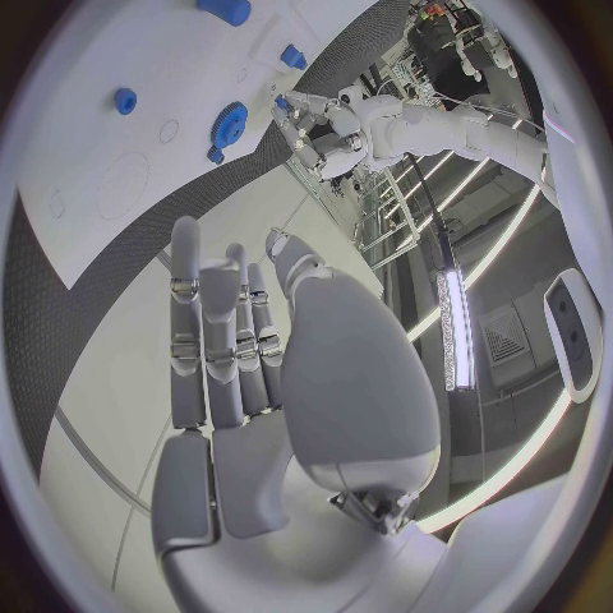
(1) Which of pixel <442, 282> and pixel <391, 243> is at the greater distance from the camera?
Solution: pixel <391, 243>
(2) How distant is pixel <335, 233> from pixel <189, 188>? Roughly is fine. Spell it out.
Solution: one hundred six centimetres
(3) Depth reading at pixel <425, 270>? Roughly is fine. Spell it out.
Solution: two hundred four centimetres
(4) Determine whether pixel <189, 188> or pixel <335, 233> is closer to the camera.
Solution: pixel <189, 188>
